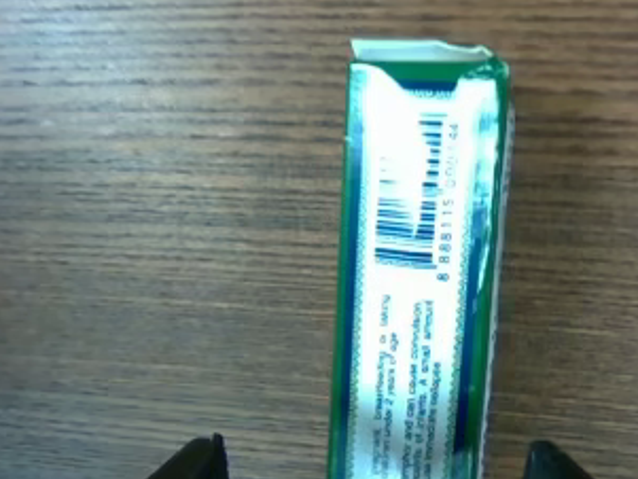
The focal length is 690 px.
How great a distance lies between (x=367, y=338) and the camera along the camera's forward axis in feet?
0.323

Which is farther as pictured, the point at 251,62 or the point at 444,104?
the point at 251,62

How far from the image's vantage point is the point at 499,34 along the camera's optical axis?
0.425 ft

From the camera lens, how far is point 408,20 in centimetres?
13.3

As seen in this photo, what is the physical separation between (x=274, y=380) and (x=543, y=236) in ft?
0.210

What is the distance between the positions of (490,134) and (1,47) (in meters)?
0.118

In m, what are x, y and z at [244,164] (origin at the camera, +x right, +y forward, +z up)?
(-0.015, 0.145, 0.016)

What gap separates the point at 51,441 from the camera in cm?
16.4

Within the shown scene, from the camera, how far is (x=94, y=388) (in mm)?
160

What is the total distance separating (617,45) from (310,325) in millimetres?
82

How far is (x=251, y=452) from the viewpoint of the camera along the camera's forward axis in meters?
0.153

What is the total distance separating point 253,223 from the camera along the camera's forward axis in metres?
0.146

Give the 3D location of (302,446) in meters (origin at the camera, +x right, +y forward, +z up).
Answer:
(-0.003, 0.149, -0.044)

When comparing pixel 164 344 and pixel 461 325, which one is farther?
pixel 164 344

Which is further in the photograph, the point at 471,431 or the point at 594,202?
the point at 594,202

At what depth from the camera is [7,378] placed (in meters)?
0.165

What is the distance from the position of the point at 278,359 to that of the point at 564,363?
0.194 feet

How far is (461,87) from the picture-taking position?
0.087m

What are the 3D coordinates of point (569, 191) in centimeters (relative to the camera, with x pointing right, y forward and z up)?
(4.9, 13.0, 0.9)

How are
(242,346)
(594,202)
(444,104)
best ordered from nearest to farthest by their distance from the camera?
(444,104)
(594,202)
(242,346)

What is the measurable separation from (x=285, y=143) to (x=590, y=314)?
70 millimetres

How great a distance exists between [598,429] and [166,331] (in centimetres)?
9.3

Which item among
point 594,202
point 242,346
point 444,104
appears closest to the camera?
point 444,104
